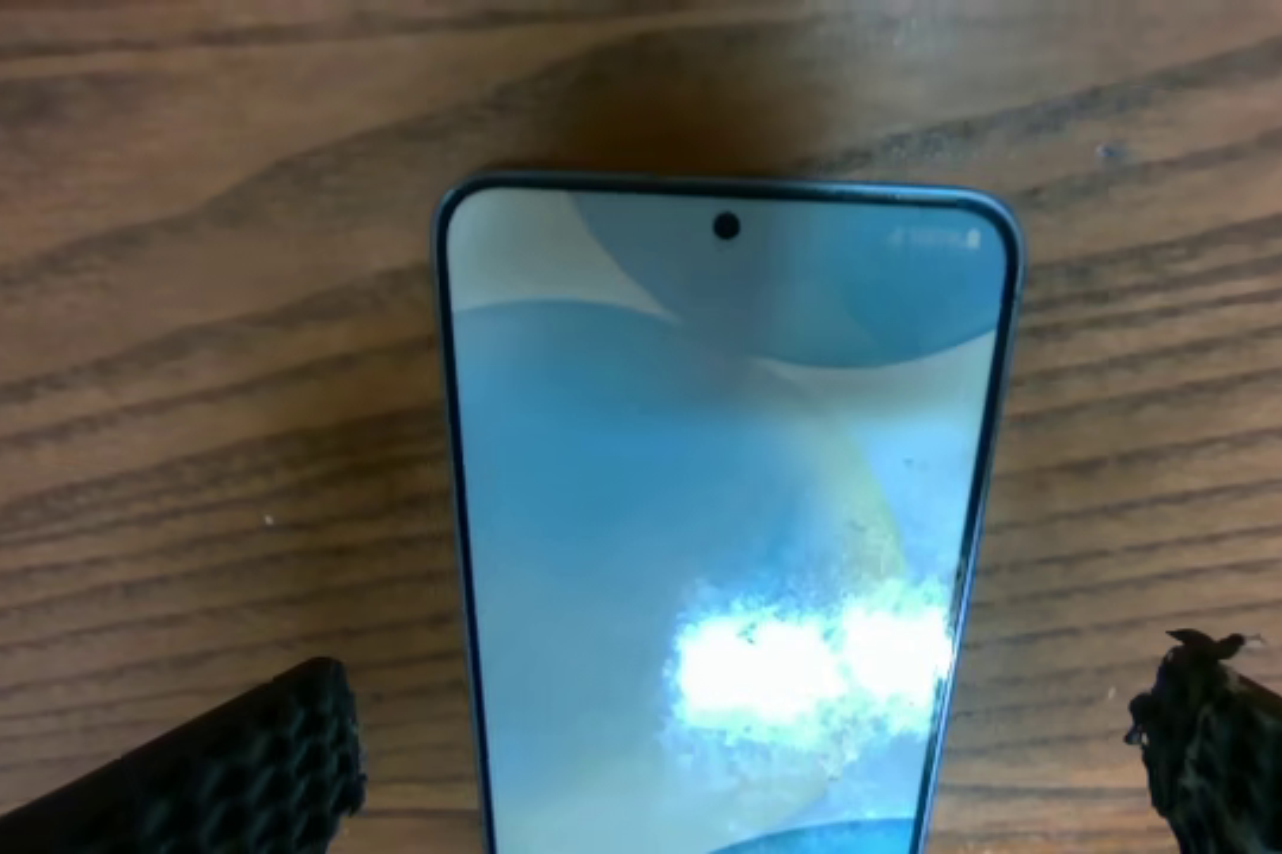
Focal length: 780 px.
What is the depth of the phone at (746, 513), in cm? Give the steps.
Physical size ≈ 7.5 cm
Edge pixels: (457, 513), (981, 513)
Size in pixels = 981 − 457 = 524 px
Depth = focal length × physical size / size in pixels = 780 × 7.5 / 524 = 11.2 cm
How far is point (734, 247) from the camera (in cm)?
9.8
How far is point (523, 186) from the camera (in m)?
0.10
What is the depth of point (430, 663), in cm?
12.9
